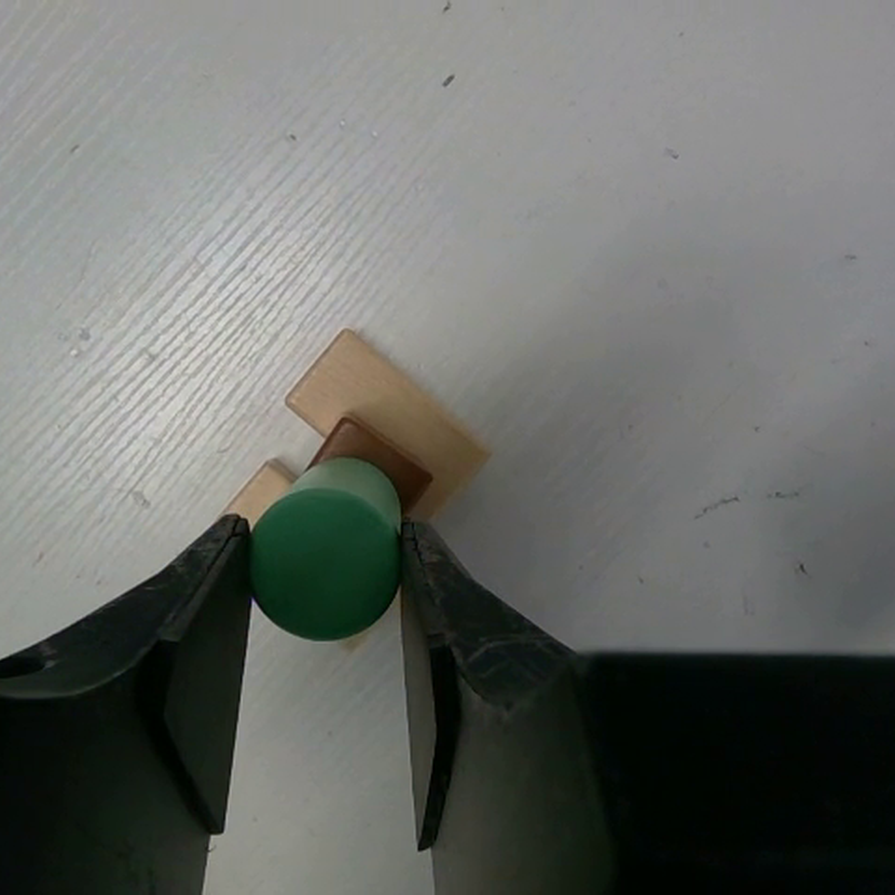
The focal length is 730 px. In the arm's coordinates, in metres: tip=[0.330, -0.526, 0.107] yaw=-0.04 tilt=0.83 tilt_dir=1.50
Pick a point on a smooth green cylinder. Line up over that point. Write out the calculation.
Smooth green cylinder: pixel (327, 539)
Going straight down, the gripper lands at: (327, 536)
Error right in the image ≈ 0.000 m
Error up in the image ≈ 0.002 m
Image right, in the arm's axes = (cos(yaw), sin(yaw)) = (cos(-0.04), sin(-0.04)) = (0.999, -0.040)
Image up, in the arm's axes = (-sin(yaw), cos(yaw)) = (0.040, 0.999)
Move = error right × image right + error up × image up = 0.000 × (0.999, -0.040) + 0.002 × (0.040, 0.999) = (0.000, 0.002) m
Goal = tip + move = (0.330, -0.526) + (0.000, 0.002) = (0.330, -0.524) m
Length of the move = √(0.000² + 0.002²) = 0.002 m
Already lined up (within 0.02 m)? 0.002 < 0.02, so yes
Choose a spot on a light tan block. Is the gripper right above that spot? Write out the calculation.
Light tan block: pixel (353, 381)
Going straight down, the gripper lands at: (327, 536)
Error right in the image ≈ 0.007 m
Error up in the image ≈ 0.035 m
Image right, in the arm's axes = (cos(yaw), sin(yaw)) = (cos(-0.04), sin(-0.04)) = (0.999, -0.040)
Image up, in the arm's axes = (-sin(yaw), cos(yaw)) = (0.040, 0.999)
Move = error right × image right + error up × image up = 0.007 × (0.999, -0.040) + 0.035 × (0.040, 0.999) = (0.008, 0.035) m
Goal = tip + move = (0.330, -0.526) + (0.008, 0.035) = (0.338, -0.491) m
Length of the move = √(0.008² + 0.035²) = 0.036 m
Lined up (within 0.02 m)? 0.036 ≥ 0.02, so no
